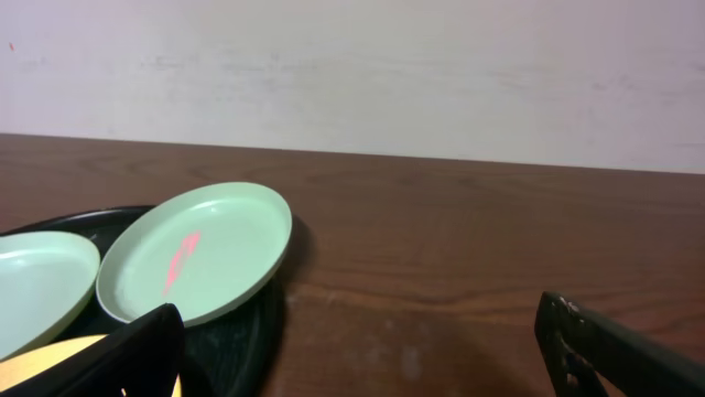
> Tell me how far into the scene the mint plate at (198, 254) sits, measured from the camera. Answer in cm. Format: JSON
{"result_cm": 36.5}
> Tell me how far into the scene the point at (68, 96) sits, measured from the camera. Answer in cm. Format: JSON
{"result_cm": 65.1}
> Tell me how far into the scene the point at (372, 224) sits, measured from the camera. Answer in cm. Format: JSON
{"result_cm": 44.3}
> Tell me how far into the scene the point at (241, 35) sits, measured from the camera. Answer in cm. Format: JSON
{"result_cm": 56.0}
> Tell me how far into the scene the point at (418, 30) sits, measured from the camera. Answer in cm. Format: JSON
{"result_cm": 52.6}
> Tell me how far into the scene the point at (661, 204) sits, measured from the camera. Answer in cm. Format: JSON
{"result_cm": 49.5}
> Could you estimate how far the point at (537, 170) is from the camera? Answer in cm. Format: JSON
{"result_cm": 58.2}
